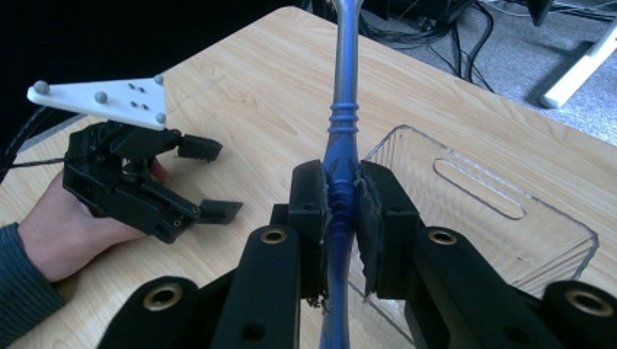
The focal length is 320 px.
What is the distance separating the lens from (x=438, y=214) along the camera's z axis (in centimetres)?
27.6

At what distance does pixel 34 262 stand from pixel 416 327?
282 mm

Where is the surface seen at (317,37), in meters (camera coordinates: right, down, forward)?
(0.016, -0.204, 0.464)

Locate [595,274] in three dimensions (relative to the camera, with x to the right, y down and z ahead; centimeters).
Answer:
(21.9, 7.5, 23.8)

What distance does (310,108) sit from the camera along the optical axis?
1.235 ft

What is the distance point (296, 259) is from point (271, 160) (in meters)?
0.273

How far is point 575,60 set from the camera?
4.294 ft

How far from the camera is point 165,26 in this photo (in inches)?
31.70

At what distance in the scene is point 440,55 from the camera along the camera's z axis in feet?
4.617

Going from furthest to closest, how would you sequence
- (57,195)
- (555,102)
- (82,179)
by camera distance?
(555,102), (57,195), (82,179)

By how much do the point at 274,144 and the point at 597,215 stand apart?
30.0cm

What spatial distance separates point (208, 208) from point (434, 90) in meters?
0.289

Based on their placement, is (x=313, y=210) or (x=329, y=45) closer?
(x=313, y=210)

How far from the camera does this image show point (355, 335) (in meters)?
0.229

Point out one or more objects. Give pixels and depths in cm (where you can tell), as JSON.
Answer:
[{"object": "toothbrush", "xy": [344, 115], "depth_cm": 9.6}, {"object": "blue handle", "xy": [342, 156], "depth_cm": 9.8}, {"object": "clear tray", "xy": [510, 240]}, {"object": "white plate", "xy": [102, 99], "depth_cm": 18.8}]

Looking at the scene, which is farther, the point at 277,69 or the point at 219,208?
the point at 277,69

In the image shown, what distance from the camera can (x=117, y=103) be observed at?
0.198 m

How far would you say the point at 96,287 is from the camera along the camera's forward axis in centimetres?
27.0
